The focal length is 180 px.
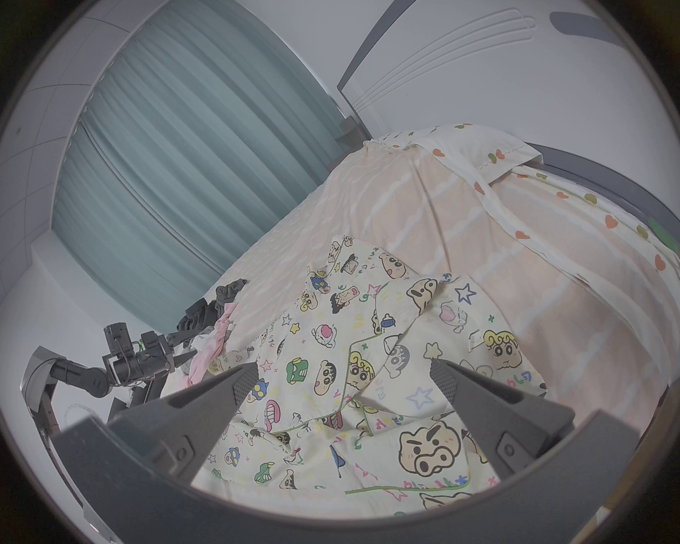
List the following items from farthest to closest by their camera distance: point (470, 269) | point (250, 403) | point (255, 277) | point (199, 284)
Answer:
point (199, 284)
point (255, 277)
point (250, 403)
point (470, 269)

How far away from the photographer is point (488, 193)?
0.221 m

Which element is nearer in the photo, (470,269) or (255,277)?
(470,269)

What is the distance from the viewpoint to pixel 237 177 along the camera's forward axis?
1.218 m

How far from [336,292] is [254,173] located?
1373mm

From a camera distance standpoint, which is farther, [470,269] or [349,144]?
[349,144]

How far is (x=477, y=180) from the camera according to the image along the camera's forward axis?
0.231 meters

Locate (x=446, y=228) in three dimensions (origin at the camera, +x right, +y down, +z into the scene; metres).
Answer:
(0.157, -0.064, 0.244)

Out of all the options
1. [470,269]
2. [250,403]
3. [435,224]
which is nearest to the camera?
[470,269]

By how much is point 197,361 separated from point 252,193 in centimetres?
129.3

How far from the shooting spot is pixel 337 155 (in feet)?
4.474

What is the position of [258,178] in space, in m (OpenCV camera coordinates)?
(-0.636, -0.733, 1.267)

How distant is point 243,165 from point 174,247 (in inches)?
40.14

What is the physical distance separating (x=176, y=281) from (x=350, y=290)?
2101 millimetres

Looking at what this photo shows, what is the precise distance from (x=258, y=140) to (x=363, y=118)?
78.1cm

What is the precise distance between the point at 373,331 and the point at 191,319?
30.88 inches

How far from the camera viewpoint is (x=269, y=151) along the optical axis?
3.862ft

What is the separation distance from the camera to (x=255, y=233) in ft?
4.912

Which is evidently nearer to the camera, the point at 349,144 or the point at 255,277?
the point at 255,277

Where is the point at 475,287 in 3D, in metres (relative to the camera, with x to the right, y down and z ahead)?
(0.152, 0.017, 0.176)

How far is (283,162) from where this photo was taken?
4.106ft

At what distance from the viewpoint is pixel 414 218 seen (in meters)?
0.274

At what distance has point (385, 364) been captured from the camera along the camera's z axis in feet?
0.671
